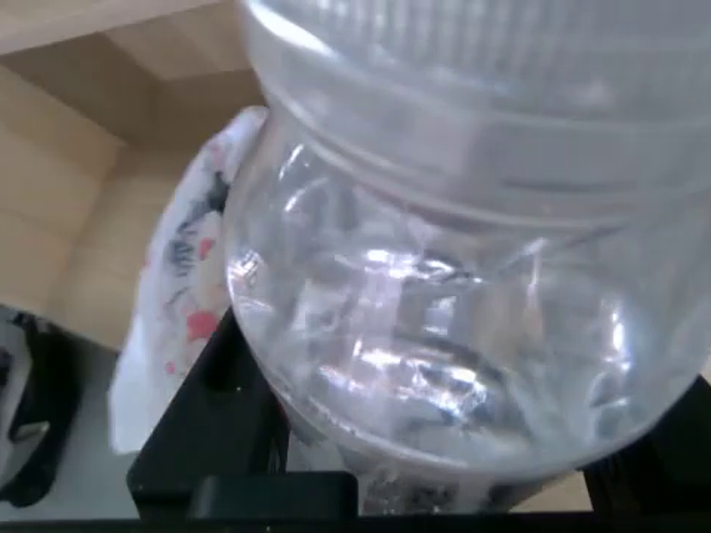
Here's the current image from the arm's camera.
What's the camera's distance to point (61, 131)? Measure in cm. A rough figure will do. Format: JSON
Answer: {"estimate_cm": 76}
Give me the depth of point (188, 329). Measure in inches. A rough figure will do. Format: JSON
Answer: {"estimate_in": 19}
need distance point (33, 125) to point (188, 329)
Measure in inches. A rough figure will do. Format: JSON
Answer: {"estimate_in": 19}
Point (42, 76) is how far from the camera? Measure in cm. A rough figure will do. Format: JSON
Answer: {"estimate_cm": 72}
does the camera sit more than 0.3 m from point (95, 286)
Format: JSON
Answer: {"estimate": true}
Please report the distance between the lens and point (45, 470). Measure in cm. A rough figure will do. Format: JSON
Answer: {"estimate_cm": 143}
